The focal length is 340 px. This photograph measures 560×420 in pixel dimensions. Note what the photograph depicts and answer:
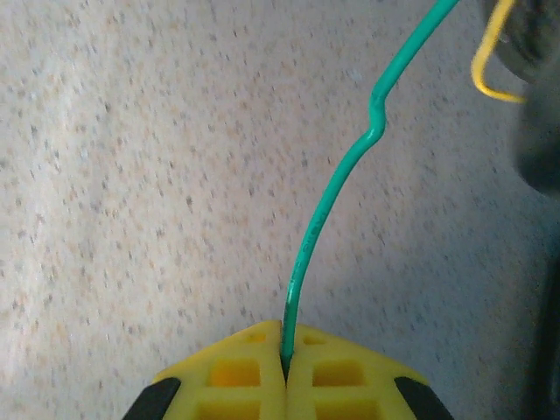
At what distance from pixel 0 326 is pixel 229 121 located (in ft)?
0.532

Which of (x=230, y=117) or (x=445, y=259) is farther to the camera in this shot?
(x=445, y=259)

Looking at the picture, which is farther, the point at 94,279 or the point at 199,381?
the point at 94,279

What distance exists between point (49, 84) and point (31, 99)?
0.040ft

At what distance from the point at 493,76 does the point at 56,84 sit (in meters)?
0.297

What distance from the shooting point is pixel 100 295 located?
0.182 meters

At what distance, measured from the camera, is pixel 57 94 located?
189 millimetres

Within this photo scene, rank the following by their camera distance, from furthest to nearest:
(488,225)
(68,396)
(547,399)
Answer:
(488,225)
(547,399)
(68,396)

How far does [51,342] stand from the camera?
0.572ft

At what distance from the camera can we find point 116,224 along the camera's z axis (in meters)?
0.188

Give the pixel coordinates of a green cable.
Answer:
[332, 192]

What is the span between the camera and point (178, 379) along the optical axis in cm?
6.4

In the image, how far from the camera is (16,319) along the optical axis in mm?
172

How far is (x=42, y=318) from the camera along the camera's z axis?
17.5 centimetres

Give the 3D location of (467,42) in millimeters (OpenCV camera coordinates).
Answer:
(141, -129, 256)

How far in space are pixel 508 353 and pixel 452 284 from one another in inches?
2.45

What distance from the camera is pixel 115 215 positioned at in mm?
189

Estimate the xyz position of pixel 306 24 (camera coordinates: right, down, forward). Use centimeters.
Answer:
(1.7, -12.7, 22.8)
